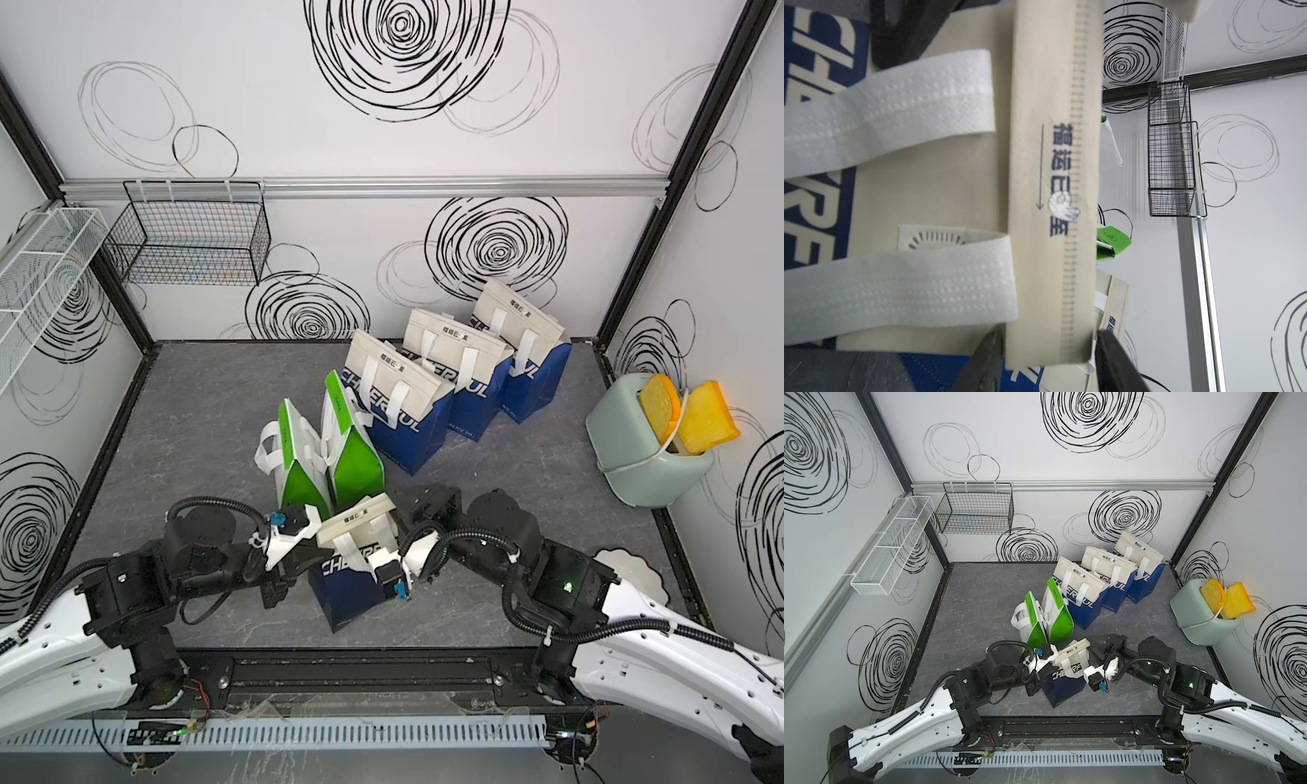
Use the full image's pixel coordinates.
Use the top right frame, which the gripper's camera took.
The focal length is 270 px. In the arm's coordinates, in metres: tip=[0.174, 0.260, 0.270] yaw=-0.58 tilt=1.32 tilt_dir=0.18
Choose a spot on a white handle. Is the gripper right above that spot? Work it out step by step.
White handle: at (861, 128)
Going straight down, the gripper lands at: (1051, 343)
Offset right in the picture: about -0.046 m
Offset up in the picture: about 0.064 m
Picture right, in the arm's axes = (cos(yaw), sin(yaw)) = (cos(-0.58), sin(-0.58)) = (0.836, -0.548)
Picture up, in the arm's axes = (-sin(yaw), cos(yaw)) = (0.548, 0.836)
Move = offset right * picture right + offset up * picture up = -0.046 * (0.836, -0.548) + 0.064 * (0.548, 0.836) = (-0.003, 0.079) m
Target = tip + move = (0.174, 0.260) + (-0.003, 0.079) = (0.171, 0.339) m
Length of the move = sqrt((-0.003)^2 + 0.079^2) = 0.079 m
Lined up (within 0.02 m)? 0.079 >= 0.02, so no
